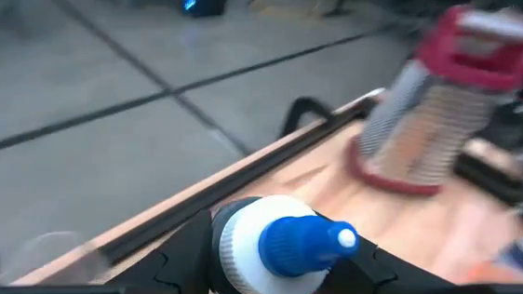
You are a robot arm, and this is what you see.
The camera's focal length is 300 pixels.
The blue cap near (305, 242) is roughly 1.2 centimetres across.
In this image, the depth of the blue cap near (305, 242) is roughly 6.4 centimetres.
